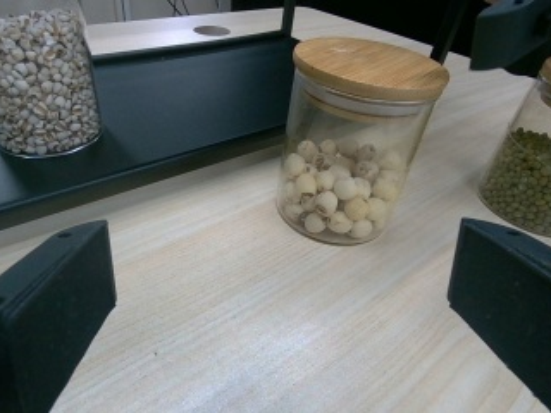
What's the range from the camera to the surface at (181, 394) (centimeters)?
12.0 cm
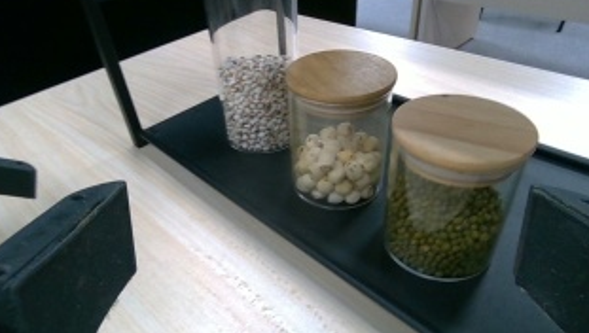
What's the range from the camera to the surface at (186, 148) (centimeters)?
39.3 cm
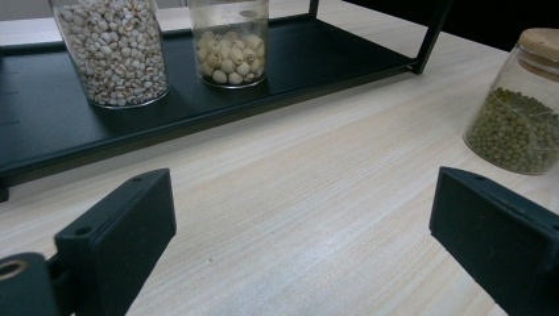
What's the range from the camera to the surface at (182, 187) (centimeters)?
16.2 cm
